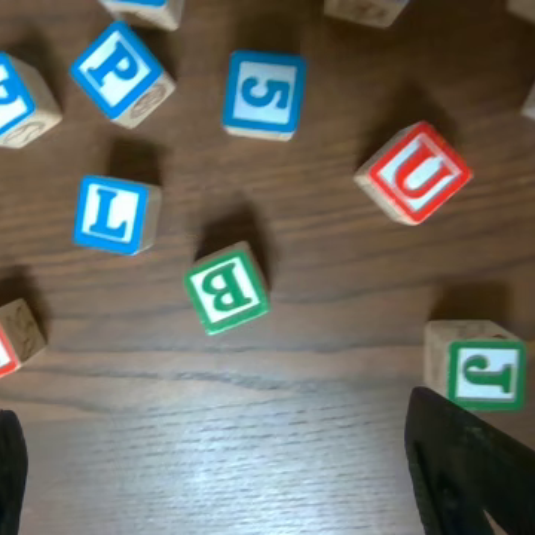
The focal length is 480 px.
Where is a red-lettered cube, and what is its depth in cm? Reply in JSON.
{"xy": [415, 173], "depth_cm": 19.0}
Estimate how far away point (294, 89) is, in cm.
19.1
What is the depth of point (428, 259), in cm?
22.4
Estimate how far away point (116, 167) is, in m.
0.24
